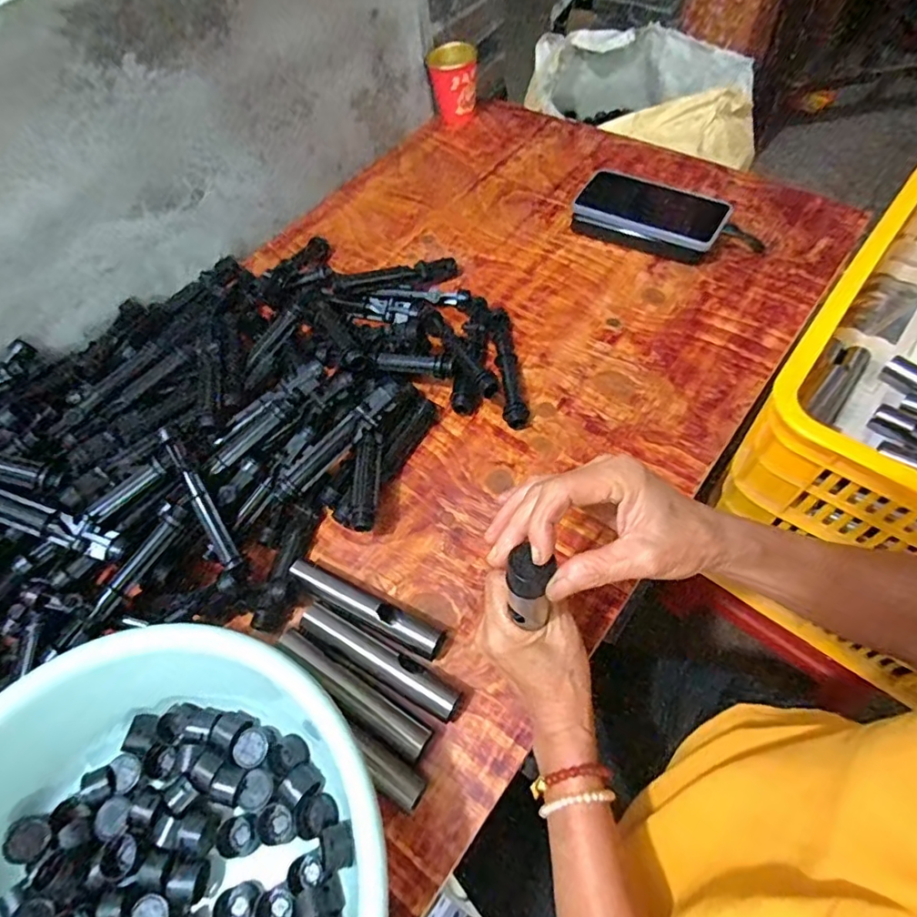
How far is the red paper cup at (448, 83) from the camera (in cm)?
80.3
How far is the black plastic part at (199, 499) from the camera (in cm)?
45.8
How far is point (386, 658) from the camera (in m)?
0.414
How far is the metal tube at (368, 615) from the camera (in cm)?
44.4
